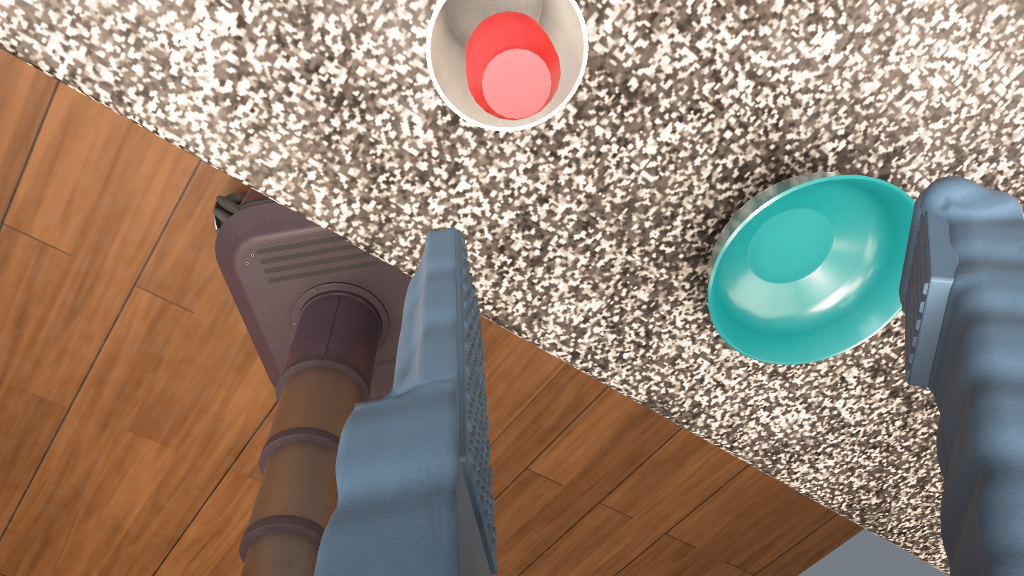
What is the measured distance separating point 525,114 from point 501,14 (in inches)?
2.01

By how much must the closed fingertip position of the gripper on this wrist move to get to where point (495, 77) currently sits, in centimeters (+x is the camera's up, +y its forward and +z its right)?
(8.1, 6.6, 0.5)

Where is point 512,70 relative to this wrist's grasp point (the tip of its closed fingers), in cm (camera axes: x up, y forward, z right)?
(8.3, 6.5, 1.2)

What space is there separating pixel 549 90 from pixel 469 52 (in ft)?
0.13

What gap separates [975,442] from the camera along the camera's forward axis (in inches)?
4.30

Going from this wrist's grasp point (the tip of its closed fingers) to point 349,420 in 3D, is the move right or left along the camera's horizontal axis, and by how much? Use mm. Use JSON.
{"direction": "left", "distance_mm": 19}

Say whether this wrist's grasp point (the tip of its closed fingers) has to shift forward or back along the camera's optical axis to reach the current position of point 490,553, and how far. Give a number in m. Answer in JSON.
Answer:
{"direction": "back", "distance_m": 0.071}

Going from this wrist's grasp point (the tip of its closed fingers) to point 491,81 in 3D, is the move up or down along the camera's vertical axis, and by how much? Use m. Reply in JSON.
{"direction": "up", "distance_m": 0.079}

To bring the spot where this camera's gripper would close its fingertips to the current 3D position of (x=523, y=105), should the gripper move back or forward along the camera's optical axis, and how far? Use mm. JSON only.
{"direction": "forward", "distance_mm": 73}

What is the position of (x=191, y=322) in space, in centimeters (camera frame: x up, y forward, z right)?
(-8.2, 160.5, -76.0)

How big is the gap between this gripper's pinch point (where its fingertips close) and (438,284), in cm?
3.7

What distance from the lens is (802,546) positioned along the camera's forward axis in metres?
2.25

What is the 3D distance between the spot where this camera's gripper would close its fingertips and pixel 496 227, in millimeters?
321

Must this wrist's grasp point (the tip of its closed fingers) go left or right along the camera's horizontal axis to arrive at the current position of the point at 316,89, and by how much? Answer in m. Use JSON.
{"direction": "left", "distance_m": 0.120}

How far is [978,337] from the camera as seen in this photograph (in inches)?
4.94

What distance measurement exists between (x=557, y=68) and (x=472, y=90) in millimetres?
37

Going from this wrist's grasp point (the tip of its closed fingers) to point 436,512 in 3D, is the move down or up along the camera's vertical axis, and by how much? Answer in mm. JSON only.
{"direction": "down", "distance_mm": 38}

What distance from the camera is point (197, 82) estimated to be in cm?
44.8

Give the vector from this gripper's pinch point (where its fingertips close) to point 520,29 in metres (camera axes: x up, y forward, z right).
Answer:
(0.101, 0.070, 0.015)

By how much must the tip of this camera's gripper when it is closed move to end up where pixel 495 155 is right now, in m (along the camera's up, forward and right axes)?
(0.093, 0.287, 0.000)
